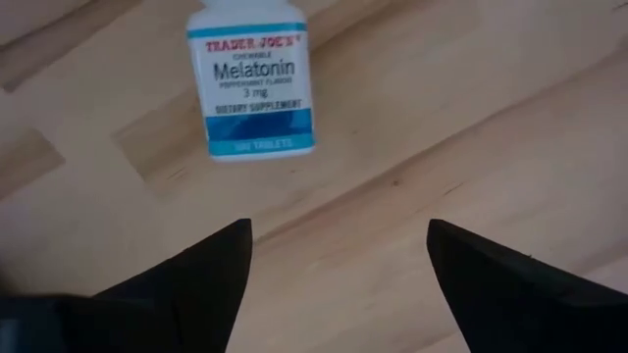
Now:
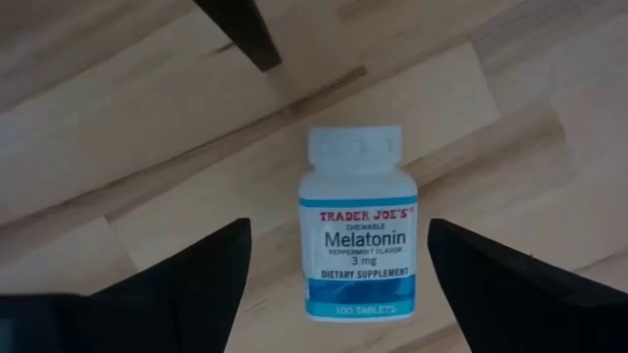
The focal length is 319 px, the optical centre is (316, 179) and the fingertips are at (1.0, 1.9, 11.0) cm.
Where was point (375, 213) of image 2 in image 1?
[260, 40]
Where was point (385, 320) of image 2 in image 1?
[283, 155]
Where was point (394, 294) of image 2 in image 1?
[290, 127]
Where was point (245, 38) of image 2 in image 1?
out of view
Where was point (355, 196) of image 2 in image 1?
[239, 22]
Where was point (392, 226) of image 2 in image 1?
[279, 54]
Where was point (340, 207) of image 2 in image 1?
[225, 35]
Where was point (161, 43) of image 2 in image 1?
out of view
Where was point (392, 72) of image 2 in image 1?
out of view
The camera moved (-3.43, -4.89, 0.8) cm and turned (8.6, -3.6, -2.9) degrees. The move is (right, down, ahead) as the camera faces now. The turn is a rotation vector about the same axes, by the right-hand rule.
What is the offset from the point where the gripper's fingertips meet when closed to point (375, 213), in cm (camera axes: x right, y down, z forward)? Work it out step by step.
In image 1: (260, 40)
Lens distortion: small
With the camera's turn undone = (260, 40) rotated by (-8.6, 3.6, 2.9) degrees = (288, 93)
Disparity in y = 93 − 213 = -120 px
Pixels from centre = 93 − 179 = -86 px
Depth = (focal length × move down − pixels from centre × move ahead) / disparity = (319 × (-4.89) − (-86) × 0.8) / (-120) = (-1559.91 − (-68.8)) / (-120) = -1491.11 / (-120) = 12.4 cm
Right of the camera = (x − centre x) × depth / focal length = (375 − 316) × 12.4 / 319 = 2.3 cm
Down from the camera = (y − centre y) × depth / focal length = (213 − 179) × 12.4 / 319 = 1.3 cm
Offset = (right, down, depth) − fingertips = (2.3, 1.3, 12.4) − (1.0, 1.9, 11.0) = (1.3, -0.6, 1.4) cm
Between the fingers? no
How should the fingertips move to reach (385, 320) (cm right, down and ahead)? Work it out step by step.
In image 1: (283, 155)
Lens distortion: small
With the camera's turn undone = (283, 155) rotated by (-8.6, 3.6, 2.9) degrees = (303, 202)
Disparity in y = 202 − 320 = -118 px
Pixels from centre = 202 − 179 = 23 px
Depth = (focal length × move down − pixels from centre × move ahead) / disparity = (319 × (-4.89) − 23 × 0.8) / (-118) = (-1559.91 − 18.4) / (-118) = -1578.31 / (-118) = 13.4 cm
Right of the camera = (x − centre x) × depth / focal length = (385 − 316) × 13.4 / 319 = 2.9 cm
Down from the camera = (y − centre y) × depth / focal length = (320 − 179) × 13.4 / 319 = 5.9 cm
Offset = (right, down, depth) − fingertips = (2.9, 5.9, 13.4) − (1.0, 1.9, 11.0) = (1.9, 4.0, 2.4) cm
Between the fingers? no
